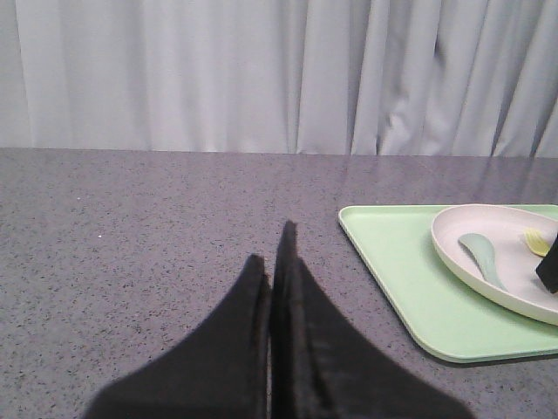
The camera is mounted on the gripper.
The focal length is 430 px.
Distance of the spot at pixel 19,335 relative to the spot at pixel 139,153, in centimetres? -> Estimated: 42.4 centimetres.
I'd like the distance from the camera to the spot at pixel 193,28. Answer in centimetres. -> The camera is 67.5 centimetres from the spot at pixel 193,28.
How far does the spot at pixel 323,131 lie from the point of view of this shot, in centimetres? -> Estimated at 78.8 centimetres.
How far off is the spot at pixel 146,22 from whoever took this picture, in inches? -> Looks like 25.9 inches.
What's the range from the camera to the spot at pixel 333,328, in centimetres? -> About 7.8 centimetres from the camera.
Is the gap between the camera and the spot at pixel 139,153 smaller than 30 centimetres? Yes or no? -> No
